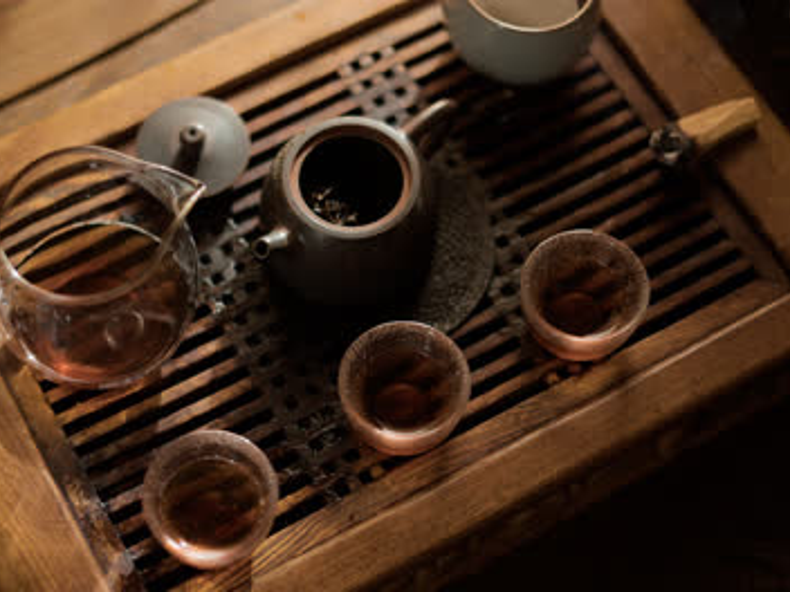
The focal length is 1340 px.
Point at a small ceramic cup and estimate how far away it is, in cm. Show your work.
Location: (209, 498)
Edges: (185, 561), (234, 433)
Size in pixels = √((234 - 185)² + (561 - 433)²) = 137 px
True size ≈ 5.6 cm
Depth = focal length × true size / size in pixels = 1340 × 5.6 / 137 = 54.8 cm
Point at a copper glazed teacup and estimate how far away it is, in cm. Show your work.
Location: (582, 294)
Edges: (568, 357), (595, 232)
Size in pixels = √((595 - 568)² + (357 - 232)²) = 128 px
True size ≈ 5.5 cm
Depth = focal length × true size / size in pixels = 1340 × 5.5 / 128 = 57.6 cm
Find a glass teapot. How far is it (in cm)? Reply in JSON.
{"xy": [72, 272], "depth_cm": 56.4}
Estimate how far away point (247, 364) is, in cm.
58.0
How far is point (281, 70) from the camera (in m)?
0.623
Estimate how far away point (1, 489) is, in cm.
55.5
